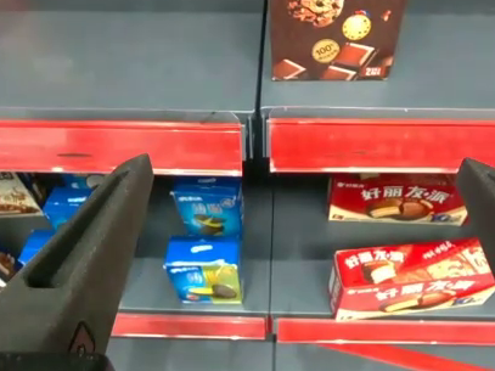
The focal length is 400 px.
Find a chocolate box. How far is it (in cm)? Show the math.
Location: (338, 0)
Opposite edges: (270, 21), (400, 21)
Apparent size = 400 - 270 = 130 px
Actual size ≈ 10.2 cm
Distance = focal length × actual size / apparent size = 400 × 10.2 / 130 = 31.4 cm
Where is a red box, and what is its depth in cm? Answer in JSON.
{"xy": [415, 277], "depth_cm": 55.6}
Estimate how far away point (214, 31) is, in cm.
38.6
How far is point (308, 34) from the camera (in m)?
0.32
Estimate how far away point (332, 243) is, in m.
0.71
